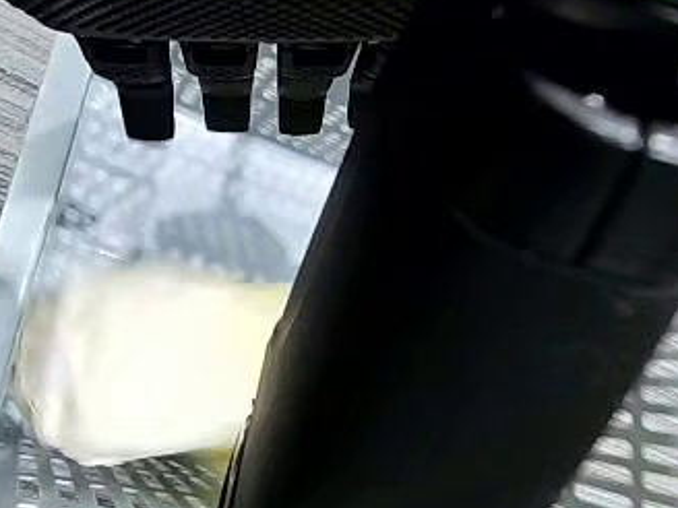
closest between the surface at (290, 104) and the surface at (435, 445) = the surface at (435, 445)
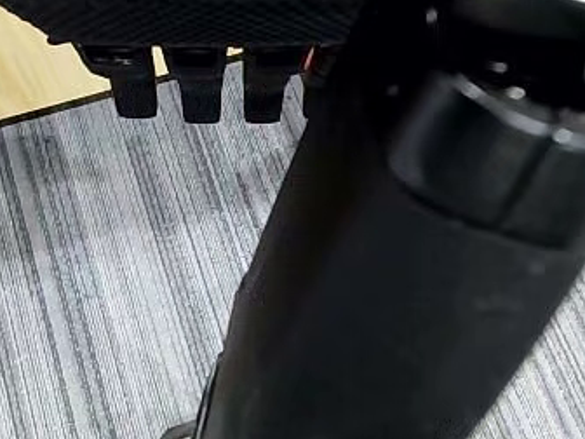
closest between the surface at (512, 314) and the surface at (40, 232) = the surface at (512, 314)
